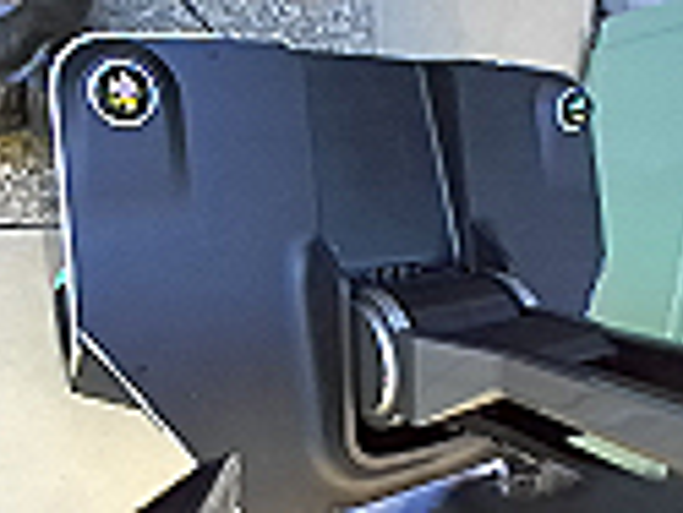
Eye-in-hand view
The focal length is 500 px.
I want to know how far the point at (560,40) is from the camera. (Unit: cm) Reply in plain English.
The point at (560,40) sits about 109.6 cm away.
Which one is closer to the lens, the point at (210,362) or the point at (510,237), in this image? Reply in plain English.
The point at (210,362) is closest.
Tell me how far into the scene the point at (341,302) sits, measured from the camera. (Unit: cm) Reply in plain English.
The point at (341,302) sits about 43.8 cm away.
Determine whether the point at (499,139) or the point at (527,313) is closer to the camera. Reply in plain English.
The point at (527,313) is the nearer one.
